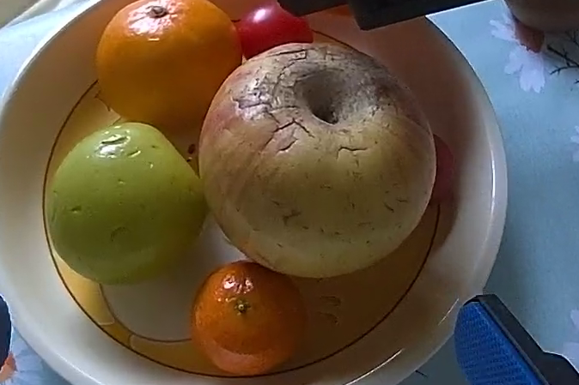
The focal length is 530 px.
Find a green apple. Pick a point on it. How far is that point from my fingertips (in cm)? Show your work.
Where the fingertips would meet: at (235, 282), depth ≈ 13.1 cm
Green apple: at (124, 203), depth ≈ 15.9 cm
Forward = object depth - fingertip depth = 15.9 - 13.1 = 2.8 cm
Right of the fingertips ≈ -3.4 cm
Down from the fingertips ≈ -1.7 cm
Total distance = √(forward² + right² + down²) = √(2.8² + (-3.4)² + (-1.7)²) = 4.7 cm
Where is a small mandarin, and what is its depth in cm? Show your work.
Pixel: (248, 316)
Edge pixels: (190, 319), (307, 319)
Apparent size = 307 - 190 = 117 px
True size ≈ 3.7 cm
Distance = focal length · true size / apparent size = 530 · 3.7 / 117 = 16.8 cm
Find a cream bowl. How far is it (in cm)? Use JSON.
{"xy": [480, 169], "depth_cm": 18.0}
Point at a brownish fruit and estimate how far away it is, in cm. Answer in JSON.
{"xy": [557, 6], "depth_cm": 23.3}
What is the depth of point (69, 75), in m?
0.229
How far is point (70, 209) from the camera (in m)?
0.159
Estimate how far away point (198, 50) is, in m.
0.195
